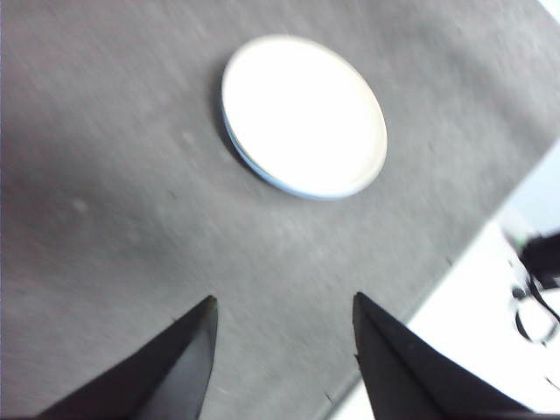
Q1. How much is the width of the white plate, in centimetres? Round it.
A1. 21 centimeters

